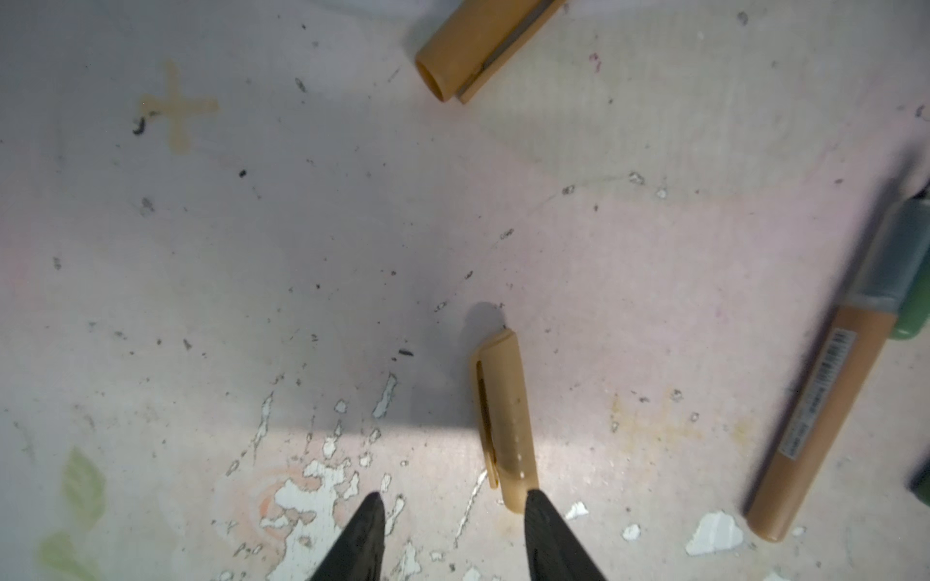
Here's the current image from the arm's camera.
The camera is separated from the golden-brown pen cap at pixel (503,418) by 10.4 centimetres.
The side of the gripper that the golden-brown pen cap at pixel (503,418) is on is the right.
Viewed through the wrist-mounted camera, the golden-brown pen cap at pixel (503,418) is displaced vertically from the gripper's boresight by 1.2 centimetres up.
